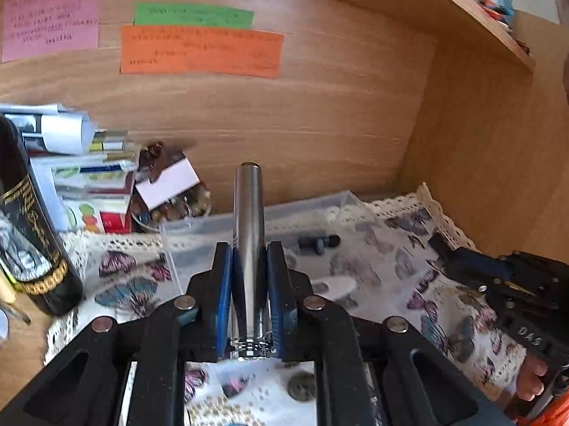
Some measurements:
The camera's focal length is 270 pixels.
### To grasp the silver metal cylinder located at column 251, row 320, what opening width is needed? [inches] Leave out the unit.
0.5

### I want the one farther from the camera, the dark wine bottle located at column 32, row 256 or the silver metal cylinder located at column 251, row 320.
dark wine bottle

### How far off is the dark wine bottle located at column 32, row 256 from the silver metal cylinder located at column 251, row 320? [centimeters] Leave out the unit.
20.6

